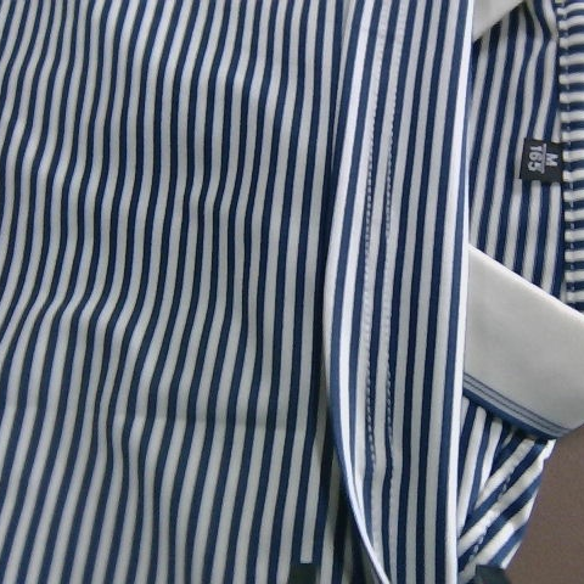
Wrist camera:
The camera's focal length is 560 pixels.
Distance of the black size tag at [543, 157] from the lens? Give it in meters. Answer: The black size tag at [543, 157] sits about 0.187 m away.
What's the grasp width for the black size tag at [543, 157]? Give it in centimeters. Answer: About 1.3 cm across.
